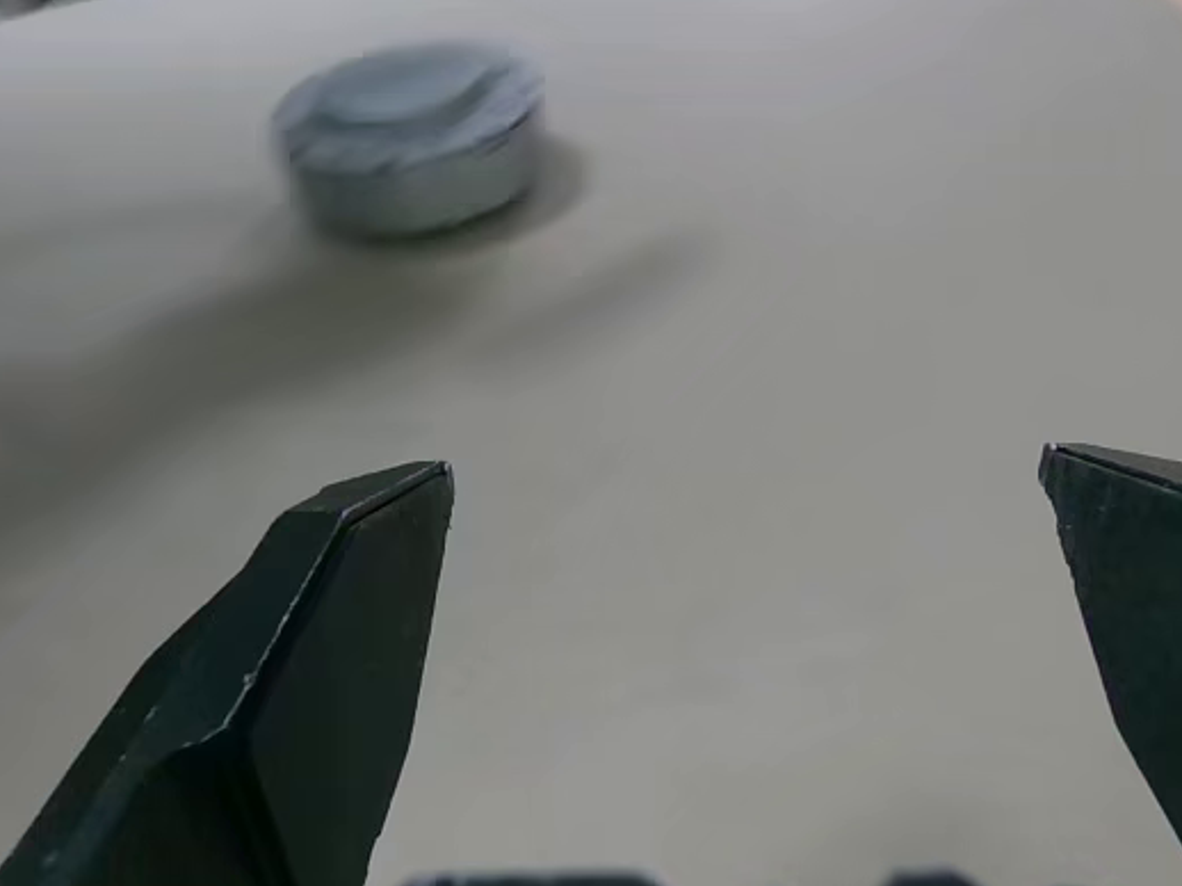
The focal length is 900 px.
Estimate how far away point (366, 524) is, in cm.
7.7
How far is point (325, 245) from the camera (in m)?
0.292
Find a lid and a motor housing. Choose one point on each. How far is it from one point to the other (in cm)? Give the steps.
Lid: pixel (407, 87), depth ≈ 29.5 cm
Motor housing: pixel (416, 186), depth ≈ 28.0 cm
Difference in the image plane ≈ 3.6 cm
Depth difference = 29.5 - 28.0 = 1.5 cm
Straight-line distance = √(difference in the image plane² + depth difference²) = √(3.6² + 1.5²) = 3.9 cm
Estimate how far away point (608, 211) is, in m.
0.297
